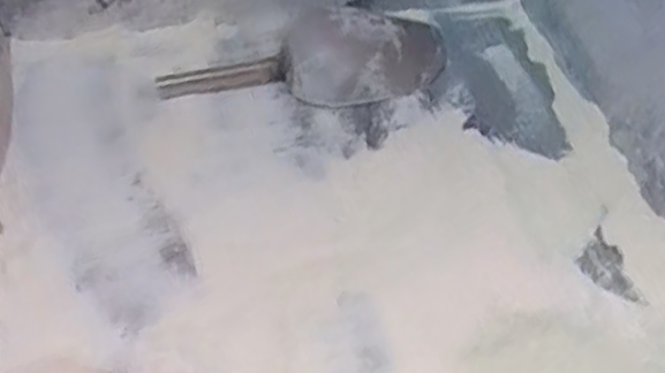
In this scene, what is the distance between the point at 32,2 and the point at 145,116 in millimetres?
178

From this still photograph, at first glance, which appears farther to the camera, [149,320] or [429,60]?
[429,60]

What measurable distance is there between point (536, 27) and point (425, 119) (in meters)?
0.222

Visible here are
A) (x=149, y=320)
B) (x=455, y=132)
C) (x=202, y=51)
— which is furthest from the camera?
(x=202, y=51)

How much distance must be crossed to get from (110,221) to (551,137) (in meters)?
0.459

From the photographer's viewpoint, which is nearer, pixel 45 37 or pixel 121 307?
pixel 121 307

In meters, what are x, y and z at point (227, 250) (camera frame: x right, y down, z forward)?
(-0.094, 0.057, 0.672)

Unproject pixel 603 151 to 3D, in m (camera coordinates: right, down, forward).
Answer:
(0.280, -0.036, 0.781)

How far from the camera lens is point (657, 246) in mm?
727

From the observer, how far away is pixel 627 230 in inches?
29.02

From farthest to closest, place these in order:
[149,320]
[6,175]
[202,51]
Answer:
[202,51]
[6,175]
[149,320]

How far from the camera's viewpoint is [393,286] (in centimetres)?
65.5

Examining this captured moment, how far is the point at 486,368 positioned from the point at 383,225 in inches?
6.55

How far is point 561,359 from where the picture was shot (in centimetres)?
59.2

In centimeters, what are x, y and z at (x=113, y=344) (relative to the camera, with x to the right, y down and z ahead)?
(-17.8, 12.8, 60.9)

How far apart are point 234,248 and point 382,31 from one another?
310 millimetres

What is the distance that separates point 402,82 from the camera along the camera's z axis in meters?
0.822

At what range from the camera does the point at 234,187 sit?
0.731 m

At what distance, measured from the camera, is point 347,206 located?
0.714m

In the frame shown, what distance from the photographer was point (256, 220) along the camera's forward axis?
2.304ft

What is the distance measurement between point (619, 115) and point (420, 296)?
0.303 meters

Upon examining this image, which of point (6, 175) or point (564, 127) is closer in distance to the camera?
point (6, 175)

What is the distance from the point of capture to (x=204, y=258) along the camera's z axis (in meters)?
0.666
